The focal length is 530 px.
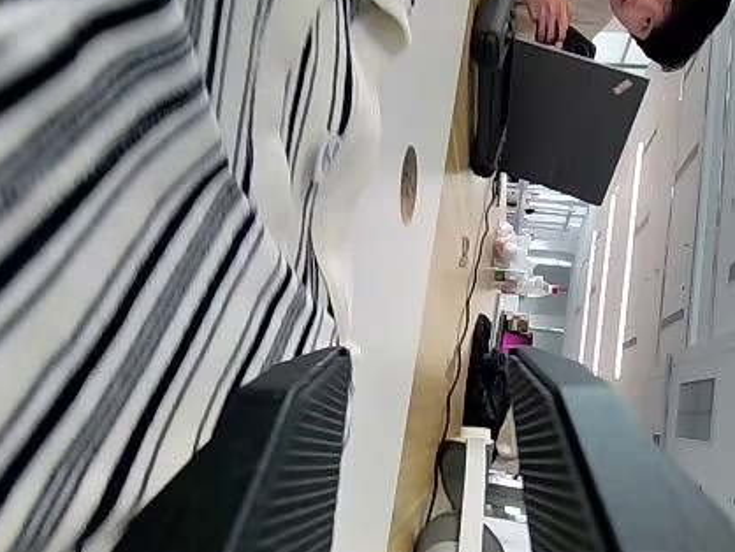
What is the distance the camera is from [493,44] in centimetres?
56.0

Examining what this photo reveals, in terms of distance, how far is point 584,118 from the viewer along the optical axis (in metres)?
0.877

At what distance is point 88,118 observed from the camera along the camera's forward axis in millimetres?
102

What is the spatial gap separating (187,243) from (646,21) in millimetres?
1193

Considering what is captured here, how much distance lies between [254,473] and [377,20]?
0.695ft

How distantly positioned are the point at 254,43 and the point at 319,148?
0.048 m

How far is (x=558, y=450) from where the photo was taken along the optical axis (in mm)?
65

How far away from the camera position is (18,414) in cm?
9.4

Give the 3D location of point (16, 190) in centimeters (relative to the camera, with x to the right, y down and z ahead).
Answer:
(-5.3, -1.3, 9.1)

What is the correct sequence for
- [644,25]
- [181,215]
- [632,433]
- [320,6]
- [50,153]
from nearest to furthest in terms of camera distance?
[632,433]
[50,153]
[181,215]
[320,6]
[644,25]

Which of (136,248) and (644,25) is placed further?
(644,25)

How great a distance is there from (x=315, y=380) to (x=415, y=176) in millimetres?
305

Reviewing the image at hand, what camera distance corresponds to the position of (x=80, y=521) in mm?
108

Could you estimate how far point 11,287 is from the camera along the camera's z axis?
0.299 feet

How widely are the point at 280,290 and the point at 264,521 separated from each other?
11.6cm

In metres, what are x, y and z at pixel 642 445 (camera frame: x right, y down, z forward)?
(0.034, 0.021, 0.062)

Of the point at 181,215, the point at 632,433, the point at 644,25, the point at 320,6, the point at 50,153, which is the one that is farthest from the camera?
the point at 644,25

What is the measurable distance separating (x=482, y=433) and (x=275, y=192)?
59.5 centimetres

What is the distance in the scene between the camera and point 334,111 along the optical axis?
0.663ft

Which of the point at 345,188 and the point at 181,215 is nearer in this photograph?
the point at 181,215

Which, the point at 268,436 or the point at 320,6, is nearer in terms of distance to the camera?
the point at 268,436

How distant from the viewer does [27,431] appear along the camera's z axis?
9.5 centimetres

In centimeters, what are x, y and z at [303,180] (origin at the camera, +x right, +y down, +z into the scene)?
(-2.1, -3.1, 18.4)
